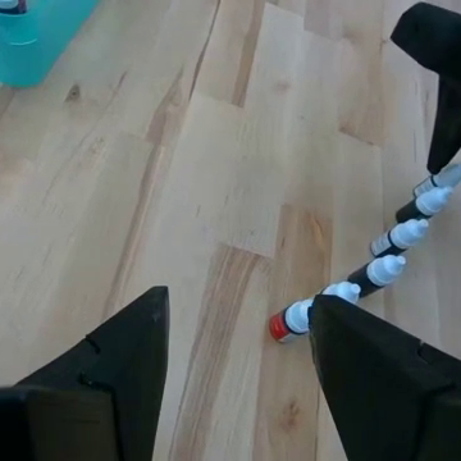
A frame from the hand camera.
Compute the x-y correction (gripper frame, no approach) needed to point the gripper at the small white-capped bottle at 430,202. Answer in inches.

Go 6.1 inches right and 1.1 inches down.

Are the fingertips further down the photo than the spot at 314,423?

No.

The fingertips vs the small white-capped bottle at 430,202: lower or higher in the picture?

The fingertips are lower in the picture.

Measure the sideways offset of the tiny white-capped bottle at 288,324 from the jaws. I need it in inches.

Probably 1.5 inches right.

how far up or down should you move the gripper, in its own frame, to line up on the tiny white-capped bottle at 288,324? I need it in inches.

The gripper should go 3.1 inches down.

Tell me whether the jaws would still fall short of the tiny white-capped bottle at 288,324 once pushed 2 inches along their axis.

Yes.

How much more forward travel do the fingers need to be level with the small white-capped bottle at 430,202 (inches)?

Close to 7.8 inches.

